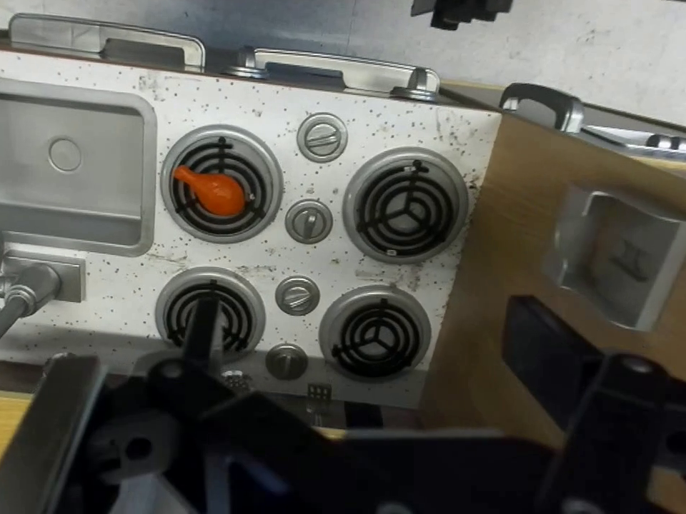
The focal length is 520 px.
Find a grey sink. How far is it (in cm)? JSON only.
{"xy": [26, 153], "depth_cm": 63.9}
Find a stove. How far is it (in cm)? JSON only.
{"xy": [312, 171], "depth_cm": 56.4}
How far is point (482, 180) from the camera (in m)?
0.56
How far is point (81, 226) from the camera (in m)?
0.64
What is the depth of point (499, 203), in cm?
52.4
